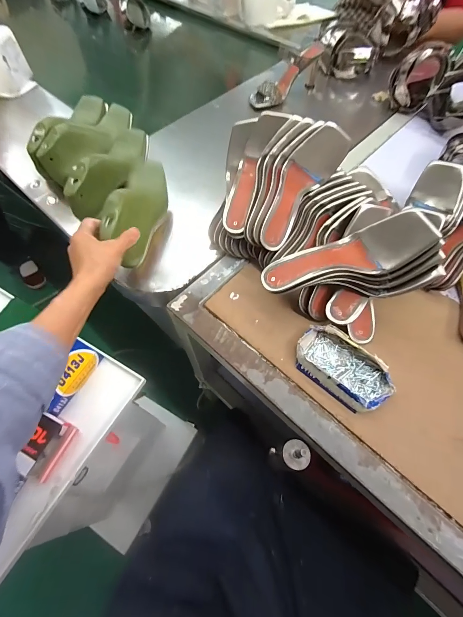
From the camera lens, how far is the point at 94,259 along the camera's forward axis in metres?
0.397

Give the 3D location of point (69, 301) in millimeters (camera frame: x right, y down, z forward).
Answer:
(-204, -9, 364)

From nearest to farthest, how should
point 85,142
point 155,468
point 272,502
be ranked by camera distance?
point 272,502 < point 85,142 < point 155,468

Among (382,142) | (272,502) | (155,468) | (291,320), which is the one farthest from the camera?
(155,468)

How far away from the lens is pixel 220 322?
460mm

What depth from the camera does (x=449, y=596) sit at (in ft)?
1.681

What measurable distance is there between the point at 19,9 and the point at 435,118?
72.76 inches

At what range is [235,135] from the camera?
53.0cm

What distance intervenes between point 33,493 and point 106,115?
748mm

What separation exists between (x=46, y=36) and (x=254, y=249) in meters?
1.940

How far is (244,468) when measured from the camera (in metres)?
0.556

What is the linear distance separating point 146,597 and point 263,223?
0.572 meters

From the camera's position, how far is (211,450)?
0.583 metres

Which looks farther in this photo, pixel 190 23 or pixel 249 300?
pixel 190 23

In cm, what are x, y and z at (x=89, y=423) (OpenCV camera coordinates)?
(-23.5, 19.1, 47.9)

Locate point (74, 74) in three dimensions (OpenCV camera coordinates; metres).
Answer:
(-0.938, -1.398, 1.720)

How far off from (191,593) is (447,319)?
0.570 m

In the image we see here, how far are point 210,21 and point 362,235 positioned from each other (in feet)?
3.969

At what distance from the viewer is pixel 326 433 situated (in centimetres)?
38.0

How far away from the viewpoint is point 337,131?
467 mm

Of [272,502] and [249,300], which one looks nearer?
[249,300]

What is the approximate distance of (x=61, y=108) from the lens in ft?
2.847
